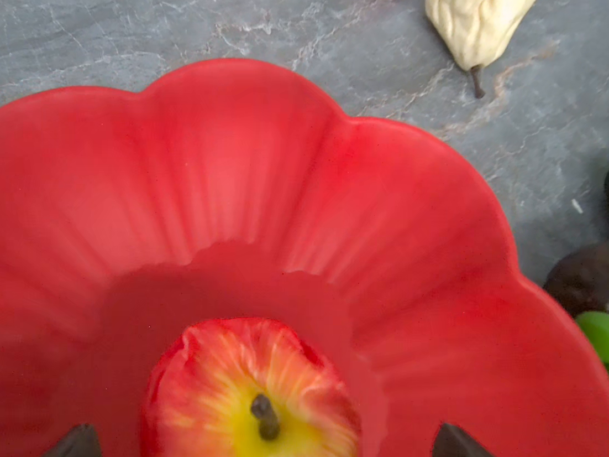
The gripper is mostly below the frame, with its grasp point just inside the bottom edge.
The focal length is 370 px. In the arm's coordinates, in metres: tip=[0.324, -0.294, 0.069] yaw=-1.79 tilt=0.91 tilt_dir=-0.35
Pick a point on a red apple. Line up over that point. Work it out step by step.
Red apple: at (250, 418)
Going straight down, the gripper lands at: (264, 444)
Gap right in the picture ≈ -0.004 m
Gap up in the picture ≈ 0.005 m
Picture right, in the arm's axes = (cos(yaw), sin(yaw)) = (cos(-1.79), sin(-1.79)) = (-0.217, -0.976)
Picture up, in the arm's axes = (-sin(yaw), cos(yaw)) = (0.976, -0.217)
Move = gap right * picture right + gap up * picture up = -0.004 * (-0.217, -0.976) + 0.005 * (0.976, -0.217) = (0.006, 0.003) m
Goal = tip + move = (0.324, -0.294) + (0.006, 0.003) = (0.330, -0.291) m
Distance to move = sqrt(0.006^2 + 0.003^2) = 0.007 m
Lined up already (within 0.02 m)? 0.007 < 0.02, so yes
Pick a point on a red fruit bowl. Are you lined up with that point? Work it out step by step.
Red fruit bowl: at (114, 217)
Going straight down, the gripper lands at: (264, 444)
Gap right in the picture ≈ -0.058 m
Gap up in the picture ≈ 0.079 m
Picture right, in the arm's axes = (cos(yaw), sin(yaw)) = (cos(-1.79), sin(-1.79)) = (-0.217, -0.976)
Picture up, in the arm's axes = (-sin(yaw), cos(yaw)) = (0.976, -0.217)
Move = gap right * picture right + gap up * picture up = -0.058 * (-0.217, -0.976) + 0.079 * (0.976, -0.217) = (0.090, 0.039) m
Goal = tip + move = (0.324, -0.294) + (0.090, 0.039) = (0.414, -0.255) m
Distance to move = sqrt(0.090^2 + 0.039^2) = 0.098 m
Lined up (within 0.02 m)? 0.098 >= 0.02, so no
